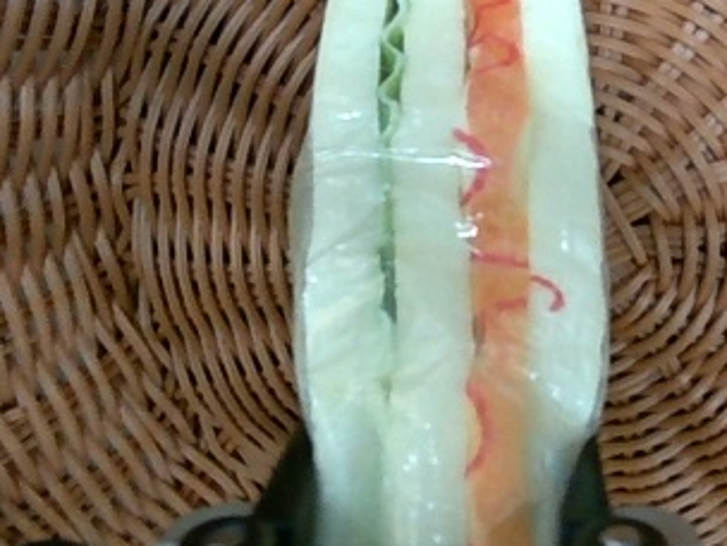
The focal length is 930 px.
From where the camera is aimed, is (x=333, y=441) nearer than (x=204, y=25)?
Yes

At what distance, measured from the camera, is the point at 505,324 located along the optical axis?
0.140m

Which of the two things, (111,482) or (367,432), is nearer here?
(367,432)

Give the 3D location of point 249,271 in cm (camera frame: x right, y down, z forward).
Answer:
(-2.7, -0.1, 23.8)

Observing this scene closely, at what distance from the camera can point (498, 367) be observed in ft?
0.454

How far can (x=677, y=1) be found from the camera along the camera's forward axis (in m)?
0.197

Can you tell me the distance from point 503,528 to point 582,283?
37mm

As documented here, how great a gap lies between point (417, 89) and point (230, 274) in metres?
0.101

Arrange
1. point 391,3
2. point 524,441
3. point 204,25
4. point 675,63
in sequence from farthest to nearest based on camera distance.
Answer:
1. point 204,25
2. point 675,63
3. point 391,3
4. point 524,441

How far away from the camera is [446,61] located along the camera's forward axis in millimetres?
153

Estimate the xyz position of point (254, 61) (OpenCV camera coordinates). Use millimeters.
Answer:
(-25, -50, 222)

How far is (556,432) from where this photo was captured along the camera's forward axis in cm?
13.5

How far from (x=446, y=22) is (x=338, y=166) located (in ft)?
0.104

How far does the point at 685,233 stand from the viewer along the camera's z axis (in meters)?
0.212

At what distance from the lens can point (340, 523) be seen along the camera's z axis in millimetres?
137

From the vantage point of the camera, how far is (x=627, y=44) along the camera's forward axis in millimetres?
201

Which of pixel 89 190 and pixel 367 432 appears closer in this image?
pixel 367 432

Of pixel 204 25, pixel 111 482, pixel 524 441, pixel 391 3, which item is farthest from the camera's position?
pixel 111 482

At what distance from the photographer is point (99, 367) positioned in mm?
243

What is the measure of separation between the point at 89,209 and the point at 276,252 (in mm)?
46

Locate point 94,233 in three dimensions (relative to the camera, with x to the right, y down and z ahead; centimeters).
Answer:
(-6.5, -1.0, 24.1)

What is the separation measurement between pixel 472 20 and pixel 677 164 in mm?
77

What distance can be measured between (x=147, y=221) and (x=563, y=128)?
126 mm
